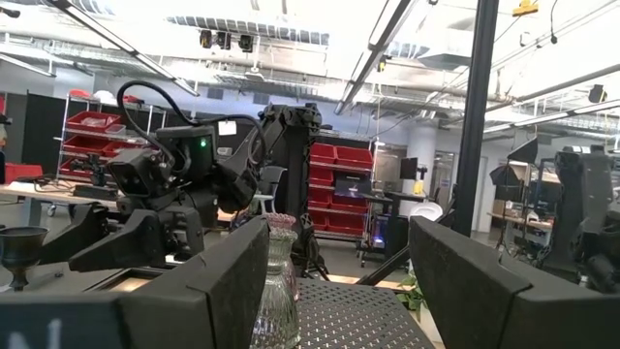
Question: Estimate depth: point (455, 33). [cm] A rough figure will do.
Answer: approximately 344 centimeters

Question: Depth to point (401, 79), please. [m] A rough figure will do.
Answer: approximately 4.42 meters

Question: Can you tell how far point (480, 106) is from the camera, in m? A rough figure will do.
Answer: approximately 0.71 meters

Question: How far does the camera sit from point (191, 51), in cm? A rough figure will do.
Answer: approximately 422 centimeters

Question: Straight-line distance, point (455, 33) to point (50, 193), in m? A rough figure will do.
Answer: approximately 3.93 meters

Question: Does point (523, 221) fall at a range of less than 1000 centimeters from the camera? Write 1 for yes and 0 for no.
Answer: 1

